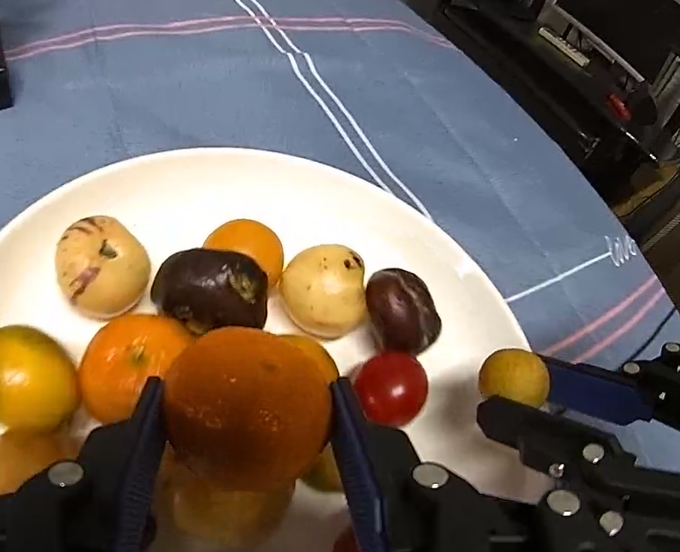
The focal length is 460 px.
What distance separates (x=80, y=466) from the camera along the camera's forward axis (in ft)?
0.233

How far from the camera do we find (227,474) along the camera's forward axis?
99mm

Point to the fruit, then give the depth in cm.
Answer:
[515, 379], 15.5 cm

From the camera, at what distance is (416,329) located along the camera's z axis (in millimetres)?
194

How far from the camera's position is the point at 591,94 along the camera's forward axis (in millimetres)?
809

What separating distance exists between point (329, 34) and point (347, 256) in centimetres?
26.4

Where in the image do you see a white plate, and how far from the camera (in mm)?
[472,304], 223 mm

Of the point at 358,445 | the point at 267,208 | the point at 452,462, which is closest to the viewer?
the point at 358,445

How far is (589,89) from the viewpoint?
2.694 ft

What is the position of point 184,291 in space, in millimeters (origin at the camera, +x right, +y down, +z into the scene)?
(-54, 5, 154)

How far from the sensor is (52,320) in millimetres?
158

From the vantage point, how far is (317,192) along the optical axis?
0.746 feet

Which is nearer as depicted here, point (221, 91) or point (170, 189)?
point (170, 189)

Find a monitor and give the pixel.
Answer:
[615,12]

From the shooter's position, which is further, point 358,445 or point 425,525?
point 358,445

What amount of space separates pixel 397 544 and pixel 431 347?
0.156 metres

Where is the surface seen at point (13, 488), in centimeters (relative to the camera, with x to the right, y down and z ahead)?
(-8.5, 6.0, 9.2)

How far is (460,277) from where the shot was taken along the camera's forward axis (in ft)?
0.742

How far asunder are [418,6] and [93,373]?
4.608ft

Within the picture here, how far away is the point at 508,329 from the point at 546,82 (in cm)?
90.2
